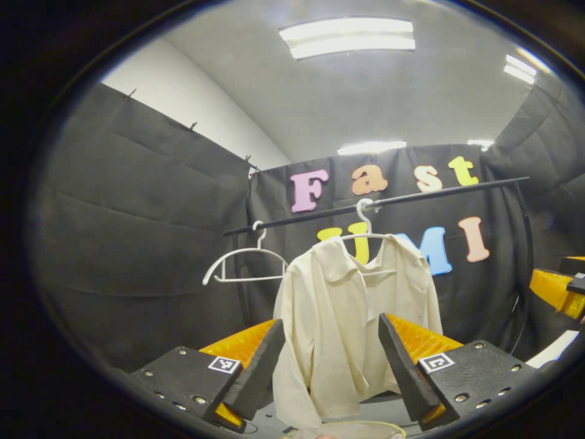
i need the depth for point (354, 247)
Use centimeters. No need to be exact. Its depth is about 103 cm.
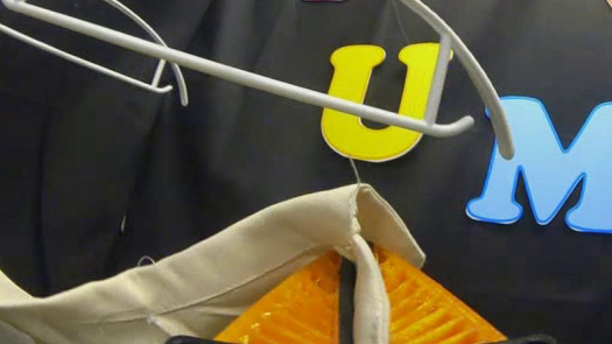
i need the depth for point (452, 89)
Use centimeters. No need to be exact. Its depth is about 70 cm.
